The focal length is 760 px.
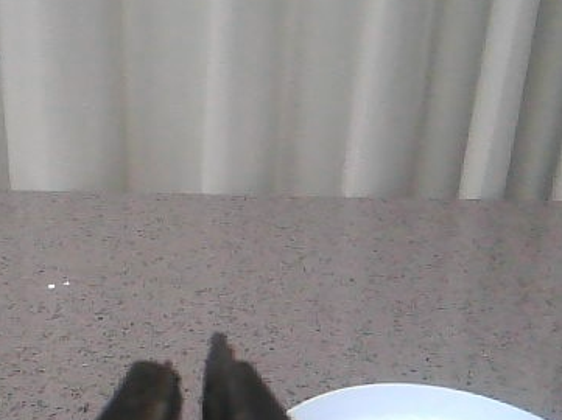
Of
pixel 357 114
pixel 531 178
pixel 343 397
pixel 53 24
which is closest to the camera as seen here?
pixel 343 397

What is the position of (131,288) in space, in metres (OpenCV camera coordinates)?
(-0.107, 0.057, 0.541)

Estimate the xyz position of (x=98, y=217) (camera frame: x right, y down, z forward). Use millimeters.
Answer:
(-159, 6, 654)

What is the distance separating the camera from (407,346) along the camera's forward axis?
0.49 metres

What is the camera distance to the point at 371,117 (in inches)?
27.51

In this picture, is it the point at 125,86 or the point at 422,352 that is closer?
the point at 422,352

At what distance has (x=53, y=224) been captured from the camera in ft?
2.09

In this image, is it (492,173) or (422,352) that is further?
(492,173)

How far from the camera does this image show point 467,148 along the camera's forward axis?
2.381 ft

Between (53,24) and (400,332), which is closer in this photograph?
(400,332)

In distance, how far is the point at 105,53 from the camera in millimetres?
680

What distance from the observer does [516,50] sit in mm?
682

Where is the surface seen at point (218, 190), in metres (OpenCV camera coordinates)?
(-0.059, -0.018, 0.718)

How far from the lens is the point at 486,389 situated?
45.9 centimetres

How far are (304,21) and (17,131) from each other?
0.908 ft

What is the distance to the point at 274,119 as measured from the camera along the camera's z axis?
2.341ft

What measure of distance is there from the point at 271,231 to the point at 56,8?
0.26m

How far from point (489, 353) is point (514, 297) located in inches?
3.17

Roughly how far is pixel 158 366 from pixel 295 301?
43.2 centimetres

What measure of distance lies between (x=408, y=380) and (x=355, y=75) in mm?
316

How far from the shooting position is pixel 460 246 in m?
0.64

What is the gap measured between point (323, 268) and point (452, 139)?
0.22 metres

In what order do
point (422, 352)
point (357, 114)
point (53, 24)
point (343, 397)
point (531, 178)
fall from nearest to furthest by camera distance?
point (343, 397) → point (422, 352) → point (53, 24) → point (357, 114) → point (531, 178)
